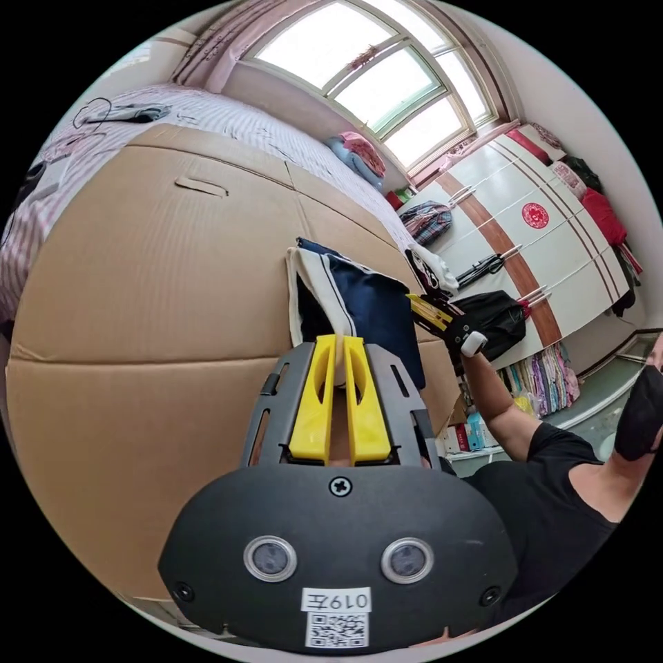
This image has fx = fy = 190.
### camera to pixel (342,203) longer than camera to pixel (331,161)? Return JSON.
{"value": false}

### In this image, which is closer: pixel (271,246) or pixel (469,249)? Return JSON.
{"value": "pixel (271,246)"}

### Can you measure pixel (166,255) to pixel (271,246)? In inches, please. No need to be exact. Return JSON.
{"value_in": 8}

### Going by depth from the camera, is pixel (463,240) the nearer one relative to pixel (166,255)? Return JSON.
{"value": false}

